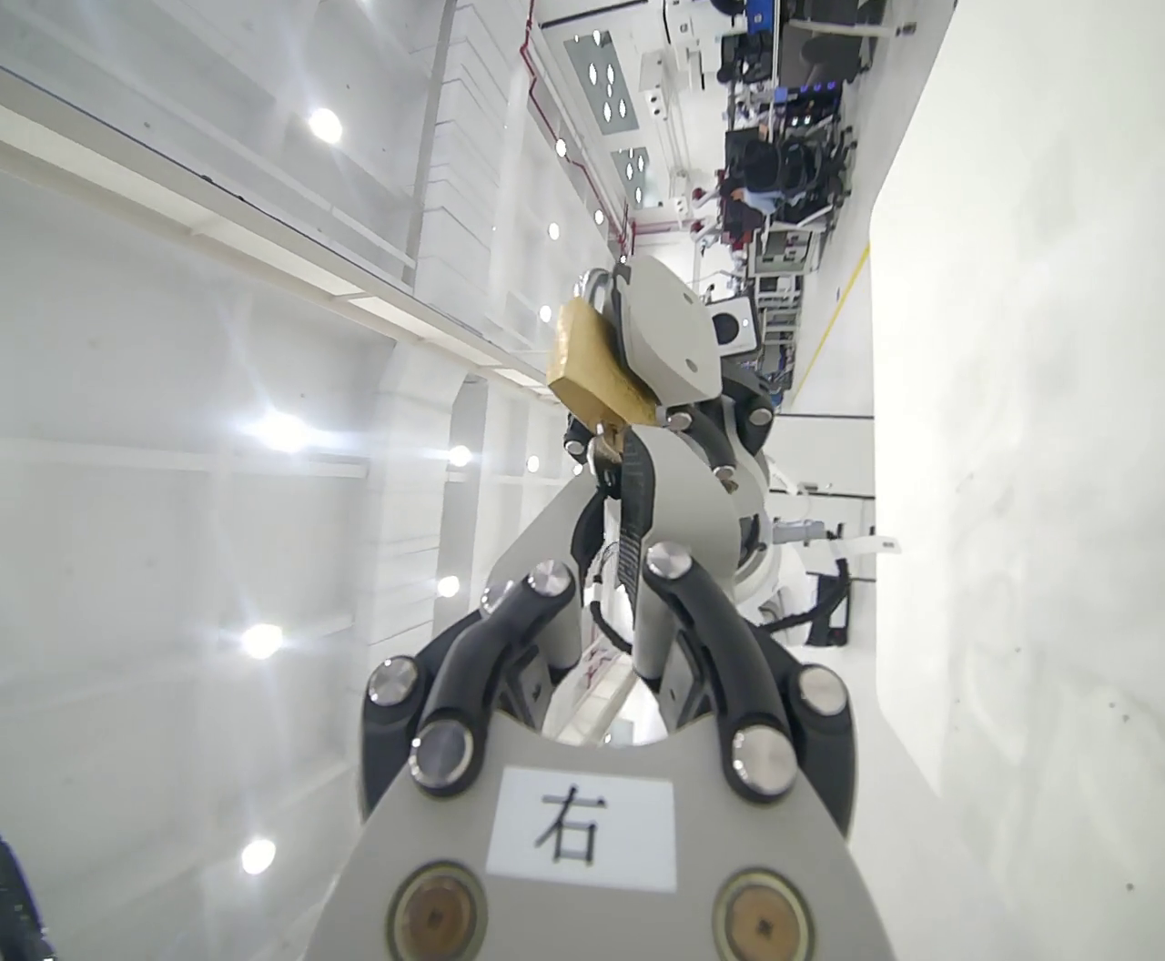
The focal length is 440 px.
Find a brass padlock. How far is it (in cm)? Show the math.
Position in the image: (589, 368)
Endpoints: (557, 397), (617, 358)
Apparent size = sqrt((617 - 557)^2 + (397 - 358)^2) = 72 px
Real size ≈ 2.8 cm
Depth = focal length * real size / apparent size = 440 * 2.8 / 72 = 17.1 cm
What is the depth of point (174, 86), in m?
2.317
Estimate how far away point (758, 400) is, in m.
0.220
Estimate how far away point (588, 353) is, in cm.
16.4
